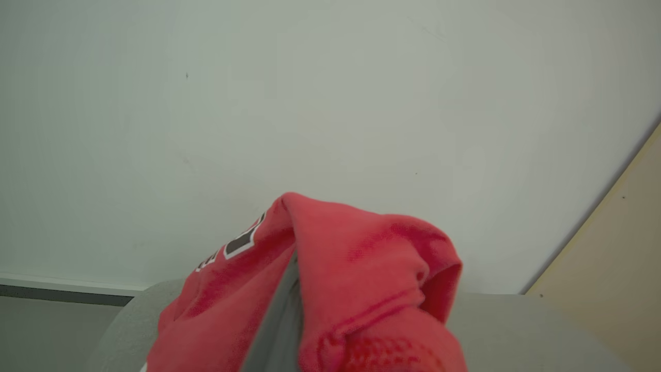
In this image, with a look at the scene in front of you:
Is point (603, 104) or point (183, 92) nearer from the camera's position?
point (183, 92)

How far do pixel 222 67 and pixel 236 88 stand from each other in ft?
0.123

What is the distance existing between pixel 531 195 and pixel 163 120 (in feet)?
2.792

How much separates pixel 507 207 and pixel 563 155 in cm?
17.5

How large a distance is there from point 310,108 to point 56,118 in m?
0.438

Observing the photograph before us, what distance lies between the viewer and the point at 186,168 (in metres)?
0.492

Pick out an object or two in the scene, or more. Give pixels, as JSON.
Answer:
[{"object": "cloth", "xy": [361, 269]}]

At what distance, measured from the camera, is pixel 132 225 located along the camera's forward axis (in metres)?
0.520

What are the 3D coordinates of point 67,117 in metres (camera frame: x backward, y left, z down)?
(-0.415, 0.452, -0.153)

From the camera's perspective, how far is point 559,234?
73.8 centimetres

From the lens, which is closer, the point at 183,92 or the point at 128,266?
the point at 183,92

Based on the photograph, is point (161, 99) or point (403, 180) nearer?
point (161, 99)

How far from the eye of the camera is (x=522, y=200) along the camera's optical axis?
0.644 metres

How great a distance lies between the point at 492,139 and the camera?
21.30 inches

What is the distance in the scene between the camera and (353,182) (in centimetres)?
53.8

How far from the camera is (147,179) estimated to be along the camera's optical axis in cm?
48.7

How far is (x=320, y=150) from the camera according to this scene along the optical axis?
0.499m

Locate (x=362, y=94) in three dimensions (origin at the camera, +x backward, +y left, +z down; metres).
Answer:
(-0.467, -0.060, -0.208)
